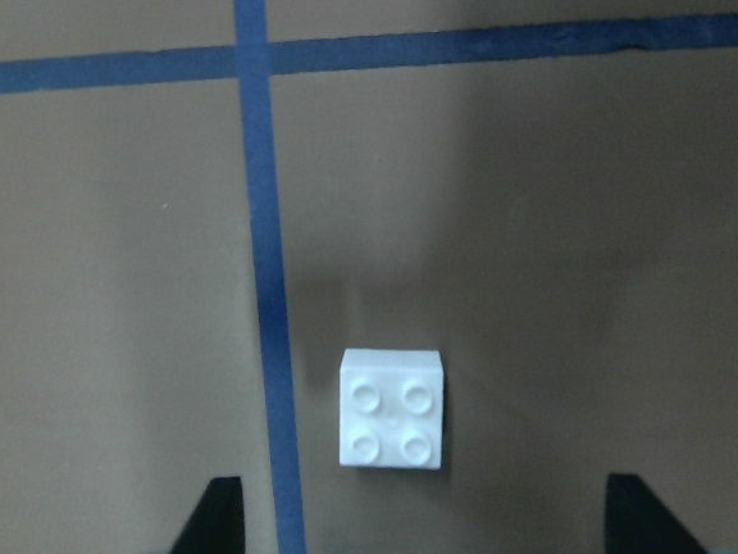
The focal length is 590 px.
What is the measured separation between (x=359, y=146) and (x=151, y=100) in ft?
0.225

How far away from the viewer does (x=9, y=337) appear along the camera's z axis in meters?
0.210

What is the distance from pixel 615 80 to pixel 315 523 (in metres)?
0.180

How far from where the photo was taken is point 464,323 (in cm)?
19.8

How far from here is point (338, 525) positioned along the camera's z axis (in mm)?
214

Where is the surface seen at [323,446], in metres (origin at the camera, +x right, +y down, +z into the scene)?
(-0.016, 0.060, 0.210)

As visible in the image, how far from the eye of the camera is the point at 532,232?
19.1 centimetres

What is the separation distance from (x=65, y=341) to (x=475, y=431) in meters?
0.146

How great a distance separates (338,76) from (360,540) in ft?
0.526

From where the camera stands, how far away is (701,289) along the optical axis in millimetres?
191

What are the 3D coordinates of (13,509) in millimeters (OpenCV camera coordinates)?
(-130, 85, 221)

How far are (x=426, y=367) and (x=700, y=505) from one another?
0.361ft

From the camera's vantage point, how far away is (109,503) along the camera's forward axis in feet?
0.716

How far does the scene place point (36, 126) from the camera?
0.197 m

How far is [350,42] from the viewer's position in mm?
185

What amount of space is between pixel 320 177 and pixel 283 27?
0.048 meters

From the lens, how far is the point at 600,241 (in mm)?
190

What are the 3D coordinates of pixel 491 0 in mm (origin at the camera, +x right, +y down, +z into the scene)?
(37, -85, 180)

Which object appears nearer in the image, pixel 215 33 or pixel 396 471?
pixel 215 33

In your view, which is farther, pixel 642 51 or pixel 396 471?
pixel 396 471
